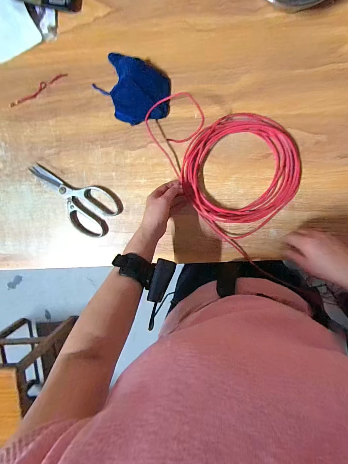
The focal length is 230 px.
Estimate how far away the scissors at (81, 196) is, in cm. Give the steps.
Edges: (28, 168), (107, 223)
Real span parallel to the image plane ≈ 21.7 cm
Span in the image = √((107 − 28)² + (223 − 168)²) = 96 px
Distance from the camera = focal length × real span / span in the image = 230 × 21.7 / 96 = 52.0 cm
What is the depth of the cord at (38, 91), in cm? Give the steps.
Edges: (13, 107), (62, 73)
Real span parallel to the image plane ≈ 13.4 cm
Span in the image = √((62 − 13)² + (107 − 73)²) = 60 px
Distance from the camera = focal length × real span / span in the image = 230 × 13.4 / 60 = 51.4 cm
